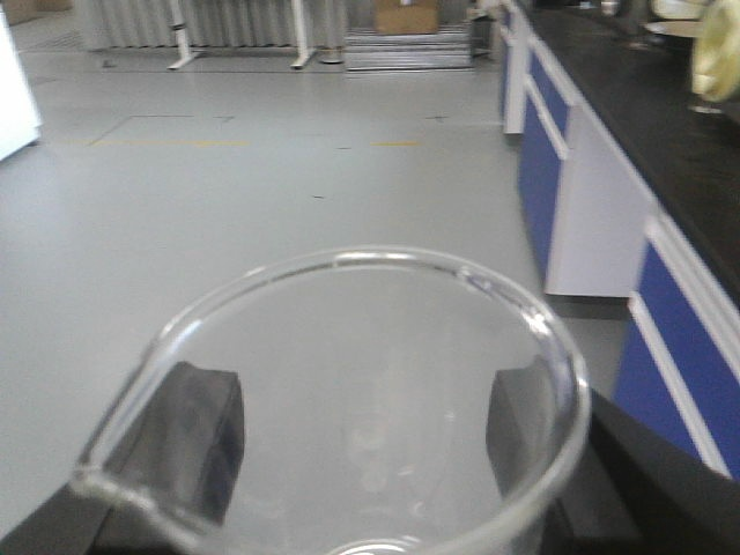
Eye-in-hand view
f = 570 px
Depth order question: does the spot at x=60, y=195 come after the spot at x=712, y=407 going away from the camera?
Yes.
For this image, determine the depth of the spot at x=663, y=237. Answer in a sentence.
I'd estimate 83.7 cm.
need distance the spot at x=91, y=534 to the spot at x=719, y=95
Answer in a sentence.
I get 104.3 cm.
